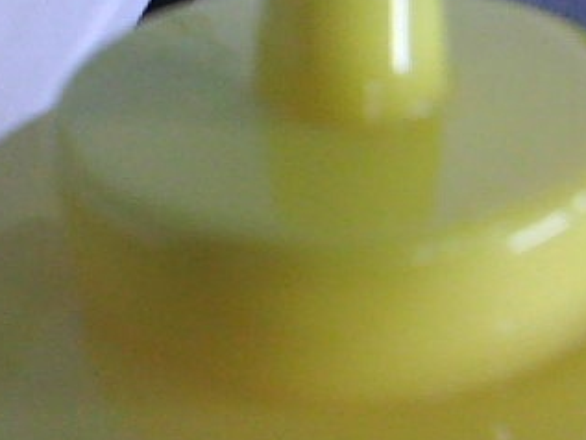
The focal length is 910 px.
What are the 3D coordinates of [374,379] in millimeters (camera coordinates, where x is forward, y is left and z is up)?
(52, -5, -9)

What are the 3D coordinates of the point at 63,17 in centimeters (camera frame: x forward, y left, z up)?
(28.4, 7.0, 6.2)

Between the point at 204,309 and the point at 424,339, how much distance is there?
0.013 m

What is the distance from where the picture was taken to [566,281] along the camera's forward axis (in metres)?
0.053

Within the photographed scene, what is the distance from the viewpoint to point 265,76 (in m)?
0.063

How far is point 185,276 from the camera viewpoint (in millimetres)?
52

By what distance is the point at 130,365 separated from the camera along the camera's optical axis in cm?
5.5

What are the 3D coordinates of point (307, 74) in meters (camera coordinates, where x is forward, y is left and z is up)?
(0.060, -0.001, 0.010)

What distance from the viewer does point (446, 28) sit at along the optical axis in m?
0.074

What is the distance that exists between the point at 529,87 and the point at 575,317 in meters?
0.019

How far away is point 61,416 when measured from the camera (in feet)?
0.171

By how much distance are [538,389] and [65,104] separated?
0.118 ft

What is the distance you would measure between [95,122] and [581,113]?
0.109 feet

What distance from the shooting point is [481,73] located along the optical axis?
0.222 feet

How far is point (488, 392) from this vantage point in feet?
0.171

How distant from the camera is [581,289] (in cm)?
5.4

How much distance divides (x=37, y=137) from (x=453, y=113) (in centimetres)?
3.4
